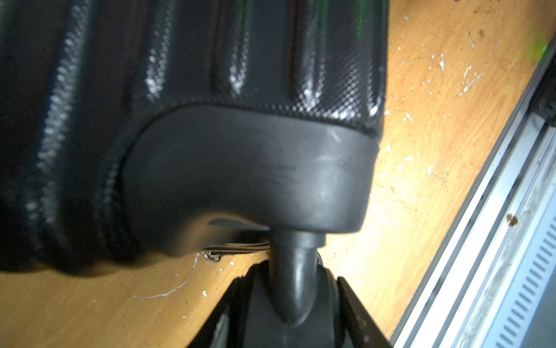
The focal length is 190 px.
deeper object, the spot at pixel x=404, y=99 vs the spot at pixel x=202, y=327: the spot at pixel x=404, y=99
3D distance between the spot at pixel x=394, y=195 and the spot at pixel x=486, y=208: 12.9 cm
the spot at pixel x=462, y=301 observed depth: 24.8 cm
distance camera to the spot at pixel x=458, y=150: 27.7 cm
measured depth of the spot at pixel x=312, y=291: 6.3 cm
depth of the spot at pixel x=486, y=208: 26.6 cm
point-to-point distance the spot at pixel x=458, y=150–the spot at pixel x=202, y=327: 36.1 cm
